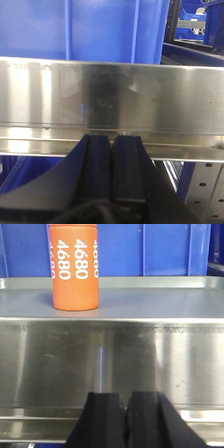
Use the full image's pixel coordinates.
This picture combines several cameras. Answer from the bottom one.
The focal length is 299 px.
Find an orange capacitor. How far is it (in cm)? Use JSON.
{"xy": [74, 264], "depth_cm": 27.6}
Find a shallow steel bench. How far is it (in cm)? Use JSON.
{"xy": [170, 359], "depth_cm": 19.2}
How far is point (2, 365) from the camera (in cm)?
19.8
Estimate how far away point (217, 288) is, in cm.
42.3
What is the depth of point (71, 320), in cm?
18.9
